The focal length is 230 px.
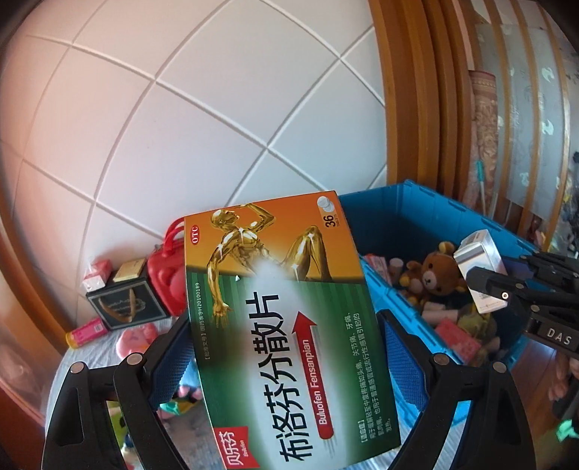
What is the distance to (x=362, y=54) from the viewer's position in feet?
2.054

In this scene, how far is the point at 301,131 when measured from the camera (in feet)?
2.303

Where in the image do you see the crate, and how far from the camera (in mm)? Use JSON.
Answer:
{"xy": [424, 223], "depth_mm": 633}

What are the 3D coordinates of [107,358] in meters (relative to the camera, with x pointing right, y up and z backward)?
(-0.617, -0.406, -0.512)

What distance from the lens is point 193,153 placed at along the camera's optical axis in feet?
2.046

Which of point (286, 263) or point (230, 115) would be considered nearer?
point (286, 263)

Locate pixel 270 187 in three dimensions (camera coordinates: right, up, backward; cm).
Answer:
(-6.3, 15.9, -75.3)

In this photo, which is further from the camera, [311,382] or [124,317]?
[124,317]

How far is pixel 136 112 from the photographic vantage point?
501mm

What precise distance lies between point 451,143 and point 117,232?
1.308 meters

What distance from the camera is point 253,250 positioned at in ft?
0.356

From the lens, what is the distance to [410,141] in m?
0.714

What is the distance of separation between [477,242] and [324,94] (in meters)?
0.718

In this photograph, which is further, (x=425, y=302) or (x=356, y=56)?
(x=356, y=56)

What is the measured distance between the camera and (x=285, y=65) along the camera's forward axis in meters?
0.586

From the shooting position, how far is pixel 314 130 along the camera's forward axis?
714 millimetres

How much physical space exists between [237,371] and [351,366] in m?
0.049

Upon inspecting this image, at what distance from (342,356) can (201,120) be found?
69.7cm
